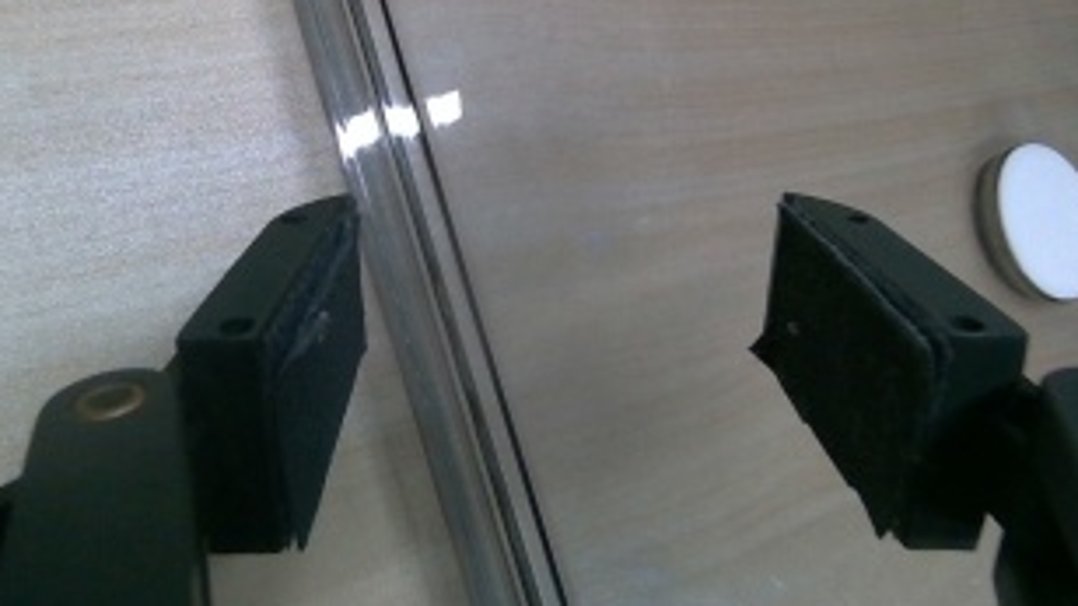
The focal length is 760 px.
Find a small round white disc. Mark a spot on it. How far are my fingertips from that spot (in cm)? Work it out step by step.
Where the fingertips would meet: at (559, 253), depth ~ 11.4 cm
Small round white disc: at (1041, 201), depth ~ 16.8 cm
Forward = object depth - fingertip depth = 16.8 - 11.4 = 5.4 cm
Right of the fingertips ~ 11.2 cm
Down from the fingertips ~ -0.8 cm
Total distance = sqrt(forward**2 + right**2 + down**2) = sqrt(5.4**2 + 11.2**2 + (-0.8)**2) = 12.5 cm
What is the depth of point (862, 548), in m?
0.135
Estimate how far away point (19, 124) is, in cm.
9.4
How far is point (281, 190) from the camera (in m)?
0.106
